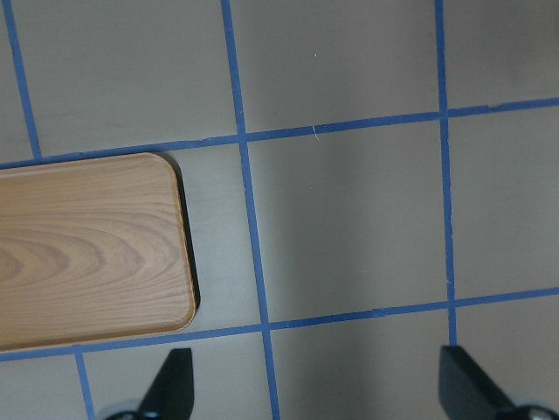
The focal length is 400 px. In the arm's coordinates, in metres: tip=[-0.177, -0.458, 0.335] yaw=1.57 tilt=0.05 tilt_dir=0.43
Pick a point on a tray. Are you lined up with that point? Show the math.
Tray: pixel (96, 264)
Where the gripper would land: (286, 216)
Error right in the image ≈ -0.234 m
Error up in the image ≈ -0.056 m
Image right, in the arm's axes = (cos(yaw), sin(yaw)) = (cos(1.57), sin(1.57)) = (0.001, 1.000)
Image up, in the arm's axes = (-sin(yaw), cos(yaw)) = (-1.000, 0.001)
Move = error right · image right + error up · image up = -0.234 · (0.001, 1.000) + (-0.056) · (-1.000, 0.001) = (0.056, -0.234) m
Target = tip + move = (-0.177, -0.458) + (0.056, -0.234) = (-0.121, -0.692) m
Length of the move = √(0.056² + (-0.234)²) = 0.241 m
Lined up (within 0.02 m)? 0.241 ≥ 0.02, so no
